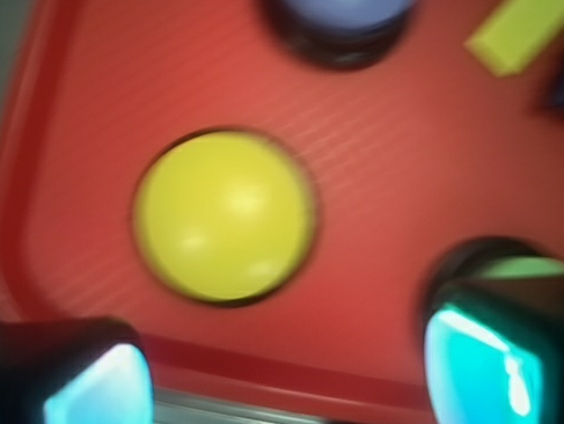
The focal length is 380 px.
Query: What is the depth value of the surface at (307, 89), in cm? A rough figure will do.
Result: 21 cm
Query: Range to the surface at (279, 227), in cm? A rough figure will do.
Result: 17 cm
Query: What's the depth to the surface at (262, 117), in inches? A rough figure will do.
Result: 8 in
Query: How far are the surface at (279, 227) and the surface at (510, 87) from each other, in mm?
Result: 166 mm
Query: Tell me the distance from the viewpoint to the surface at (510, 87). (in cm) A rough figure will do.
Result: 22 cm
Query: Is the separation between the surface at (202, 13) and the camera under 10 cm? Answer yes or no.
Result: no
